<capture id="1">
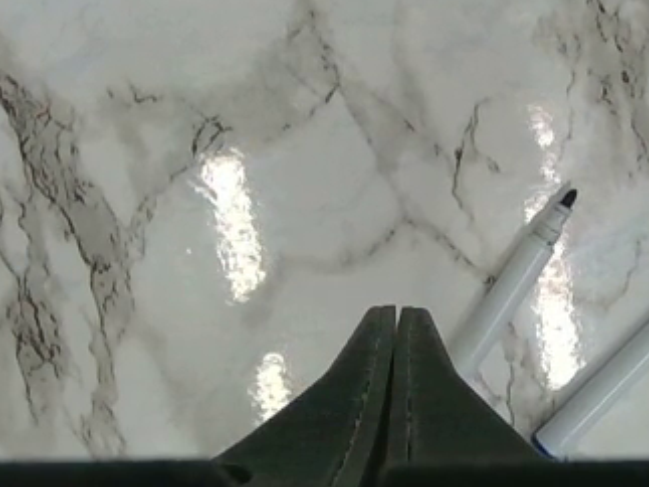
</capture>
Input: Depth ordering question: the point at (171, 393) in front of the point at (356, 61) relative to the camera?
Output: no
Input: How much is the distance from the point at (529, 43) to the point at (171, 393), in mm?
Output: 144 mm
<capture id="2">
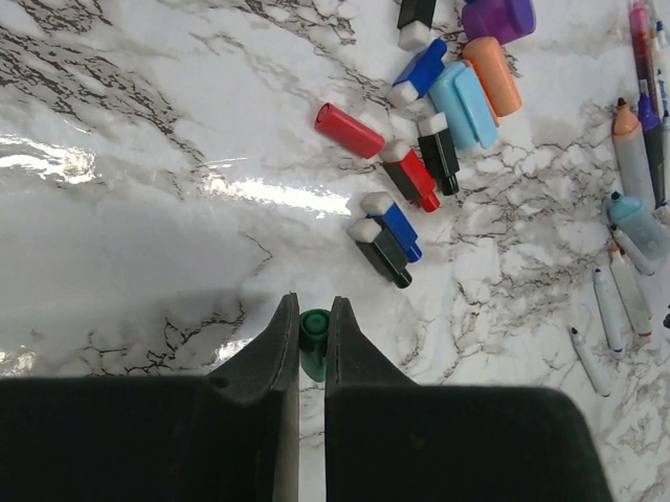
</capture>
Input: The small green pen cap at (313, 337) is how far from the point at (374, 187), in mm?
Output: 94 mm
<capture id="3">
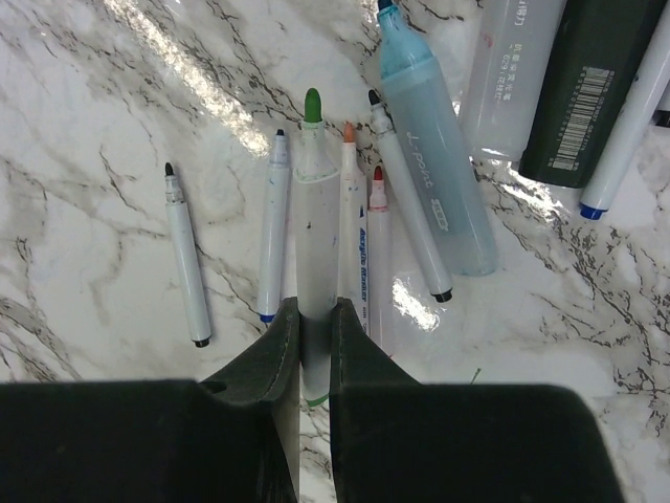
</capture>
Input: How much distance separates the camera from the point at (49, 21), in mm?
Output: 164 mm
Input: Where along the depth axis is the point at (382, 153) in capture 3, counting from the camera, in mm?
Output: 157 mm
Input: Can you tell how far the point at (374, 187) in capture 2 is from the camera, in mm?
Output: 197 mm
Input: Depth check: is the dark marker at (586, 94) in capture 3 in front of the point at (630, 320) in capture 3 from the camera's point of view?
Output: yes
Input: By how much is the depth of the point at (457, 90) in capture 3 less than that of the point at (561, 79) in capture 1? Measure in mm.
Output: 56 mm
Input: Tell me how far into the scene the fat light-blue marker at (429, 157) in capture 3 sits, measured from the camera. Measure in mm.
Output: 143 mm
